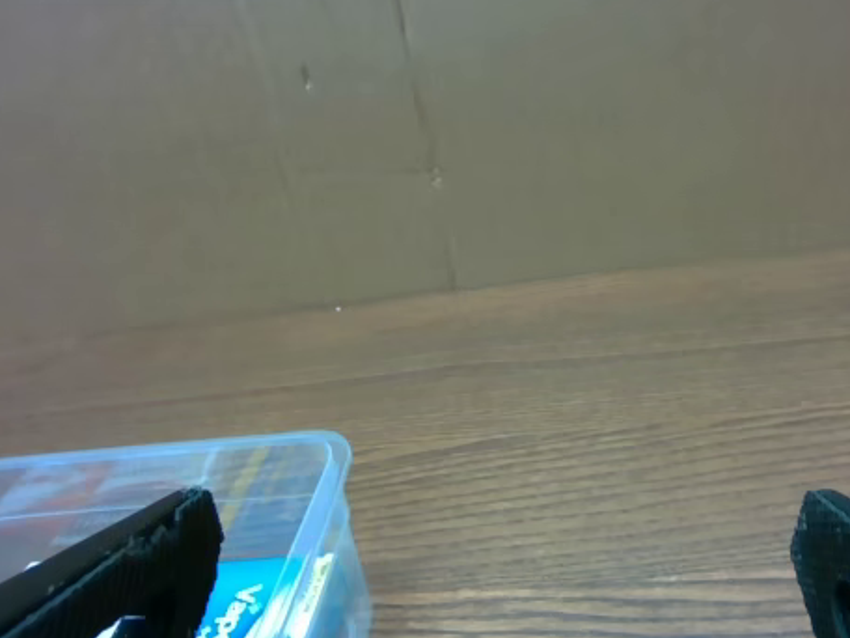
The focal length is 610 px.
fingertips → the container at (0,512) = 13.2 inches
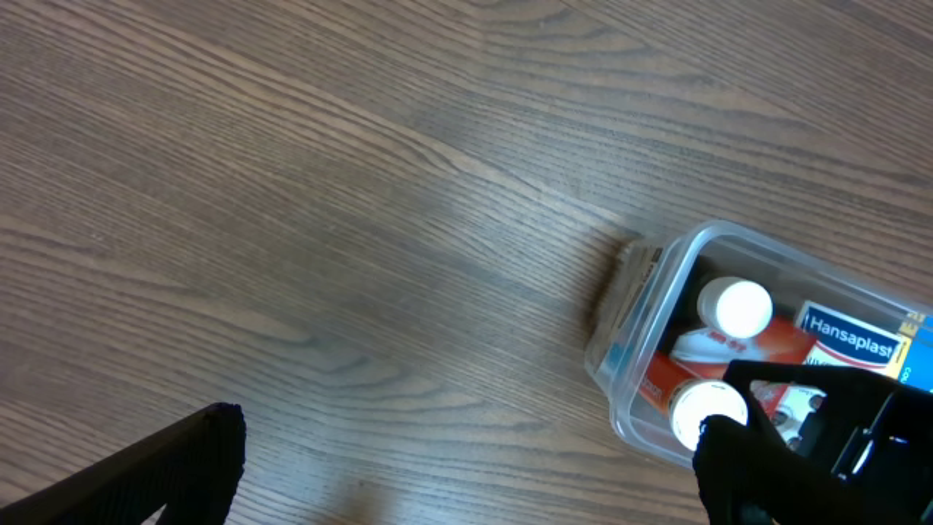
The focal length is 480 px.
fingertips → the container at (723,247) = 8.9 inches
